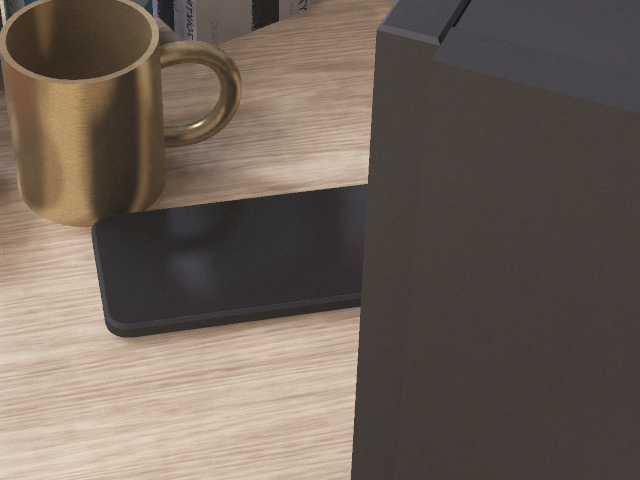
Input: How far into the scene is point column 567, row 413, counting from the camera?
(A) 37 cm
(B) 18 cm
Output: A
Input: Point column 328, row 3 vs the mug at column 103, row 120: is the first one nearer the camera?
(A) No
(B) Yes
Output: A
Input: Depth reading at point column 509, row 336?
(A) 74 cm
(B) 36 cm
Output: B
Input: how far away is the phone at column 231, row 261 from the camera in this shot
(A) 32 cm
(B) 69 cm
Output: B
